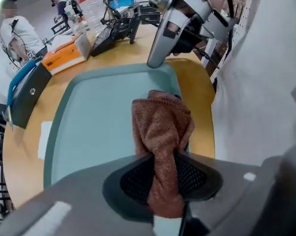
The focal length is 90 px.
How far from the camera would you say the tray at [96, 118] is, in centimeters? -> Looks like 14.3 centimeters.
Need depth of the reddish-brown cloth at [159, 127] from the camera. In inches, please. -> Somewhere near 4.7 inches.
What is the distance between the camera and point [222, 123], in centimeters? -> I'd say 11.8 centimeters.
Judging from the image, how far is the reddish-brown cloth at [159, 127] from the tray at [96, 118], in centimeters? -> Straight line: 10.7 centimeters.
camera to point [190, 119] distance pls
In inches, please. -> The depth is 5.1 inches.
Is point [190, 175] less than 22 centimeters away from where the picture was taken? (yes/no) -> yes
